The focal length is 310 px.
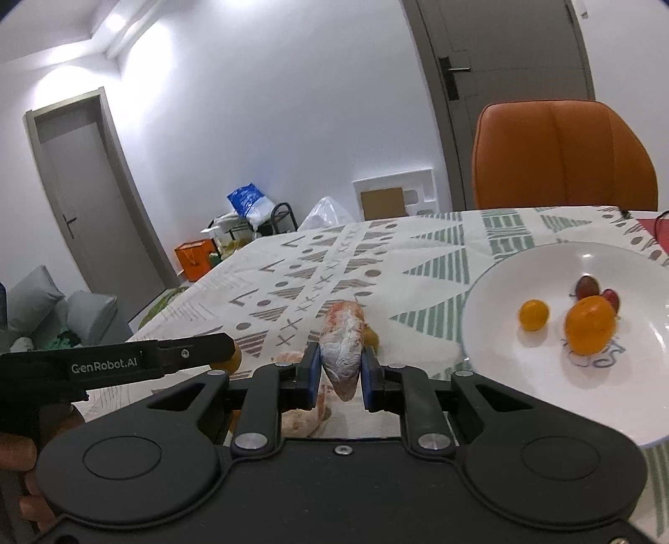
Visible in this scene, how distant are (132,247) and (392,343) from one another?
2.752m

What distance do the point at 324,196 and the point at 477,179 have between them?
4.384 feet

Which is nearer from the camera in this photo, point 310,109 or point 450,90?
point 450,90

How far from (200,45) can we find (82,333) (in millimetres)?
1881

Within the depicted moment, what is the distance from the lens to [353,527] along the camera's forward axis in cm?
3.6

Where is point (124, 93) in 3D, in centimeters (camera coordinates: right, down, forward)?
(-188.2, -157.4, 183.4)

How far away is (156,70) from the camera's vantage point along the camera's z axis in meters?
1.645

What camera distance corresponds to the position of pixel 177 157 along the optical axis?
200.2 centimetres

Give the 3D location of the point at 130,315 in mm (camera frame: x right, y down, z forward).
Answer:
(-1813, 330, 2196)

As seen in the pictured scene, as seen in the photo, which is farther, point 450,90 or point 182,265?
point 182,265

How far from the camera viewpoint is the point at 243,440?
0.183 ft

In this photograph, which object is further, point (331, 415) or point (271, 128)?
point (271, 128)

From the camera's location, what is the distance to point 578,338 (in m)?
0.160

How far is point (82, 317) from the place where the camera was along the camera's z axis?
120.7 centimetres

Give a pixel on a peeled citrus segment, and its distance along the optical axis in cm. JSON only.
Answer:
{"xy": [343, 347], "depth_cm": 12.7}

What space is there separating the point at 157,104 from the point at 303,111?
1.299 meters

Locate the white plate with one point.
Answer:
(501, 376)

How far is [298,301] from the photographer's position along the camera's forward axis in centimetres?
34.1

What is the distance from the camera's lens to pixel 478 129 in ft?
1.809
